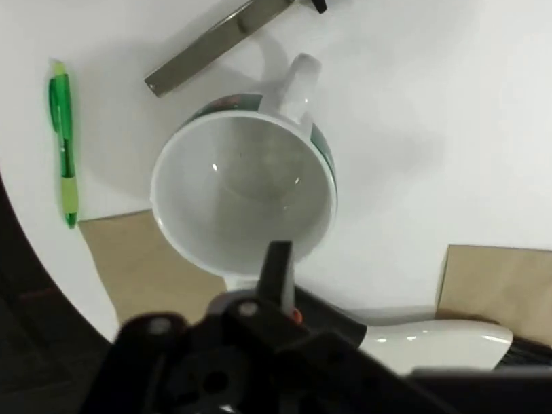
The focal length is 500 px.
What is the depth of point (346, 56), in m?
0.367
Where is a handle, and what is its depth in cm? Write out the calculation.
Pixel: (302, 77)
Edge pixels: (279, 90), (312, 95)
Apparent size = √((312 − 279)² + (95 − 90)²) = 33 px
Physical size ≈ 2.2 cm
Distance = focal length × physical size / apparent size = 500 × 2.2 / 33 = 33.3 cm
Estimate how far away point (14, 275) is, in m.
1.283
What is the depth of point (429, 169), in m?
0.407
